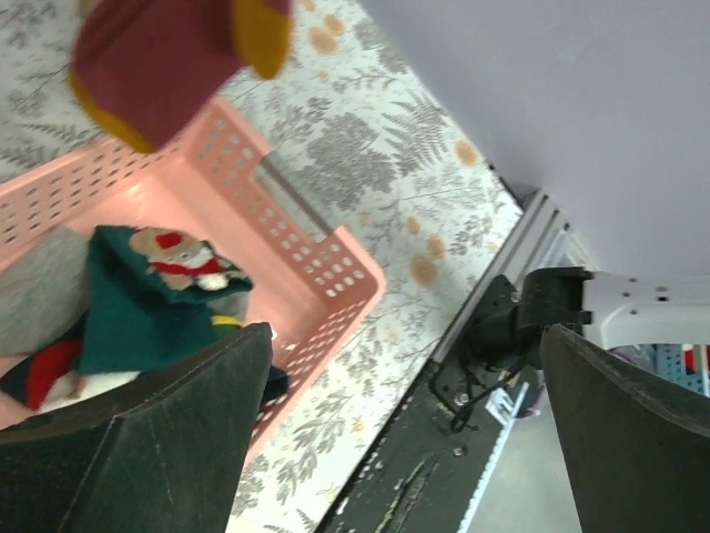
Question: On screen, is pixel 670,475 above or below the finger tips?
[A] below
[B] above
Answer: A

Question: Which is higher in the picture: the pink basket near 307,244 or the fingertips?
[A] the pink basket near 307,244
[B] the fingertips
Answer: A

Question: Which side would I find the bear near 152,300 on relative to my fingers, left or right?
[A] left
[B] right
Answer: A

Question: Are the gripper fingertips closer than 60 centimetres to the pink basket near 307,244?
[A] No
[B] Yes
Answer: B

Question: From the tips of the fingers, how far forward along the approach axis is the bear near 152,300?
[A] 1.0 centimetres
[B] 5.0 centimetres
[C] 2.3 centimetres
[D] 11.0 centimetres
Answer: D

